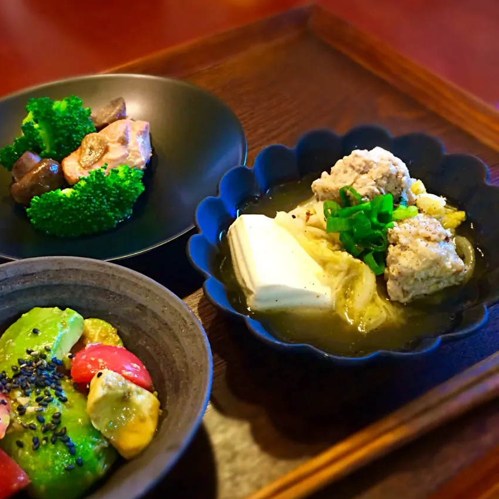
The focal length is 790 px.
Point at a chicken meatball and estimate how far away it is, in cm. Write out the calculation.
Pixel: (366, 177)
Endpoints: (312, 184), (409, 174)
Size in the image = sqrt((409 - 312)**2 + (184 - 174)**2) = 98 px
True size ~ 4.7 cm
Distance = focal length * true size / size in the image = 790 * 4.7 / 98 = 37.9 cm
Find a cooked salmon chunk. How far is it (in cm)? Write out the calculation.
Pixel: (111, 150)
Endpoints: (62, 170), (148, 133)
Size in the image = sqrt((148 - 62)**2 + (170 - 133)**2) = 94 px
True size ~ 5.3 cm
Distance = focal length * true size / size in the image = 790 * 5.3 / 94 = 44.5 cm
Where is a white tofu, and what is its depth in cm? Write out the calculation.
Pixel: (275, 267)
Endpoints: (232, 225), (330, 308)
Size in the image = sqrt((330 - 232)**2 + (308 - 225)**2) = 128 px
True size ~ 6.0 cm
Distance = focal length * true size / size in the image = 790 * 6.0 / 128 = 37.0 cm
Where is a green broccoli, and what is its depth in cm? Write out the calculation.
Pixel: (88, 203)
Endpoints: (32, 223), (143, 184)
Size in the image = sqrt((143 - 32)**2 + (223 - 184)**2) = 118 px
True size ~ 6.2 cm
Distance = focal length * true size / size in the image = 790 * 6.2 / 118 = 41.5 cm
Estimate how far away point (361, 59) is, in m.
0.54
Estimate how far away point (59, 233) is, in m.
0.42
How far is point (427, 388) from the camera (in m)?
0.35
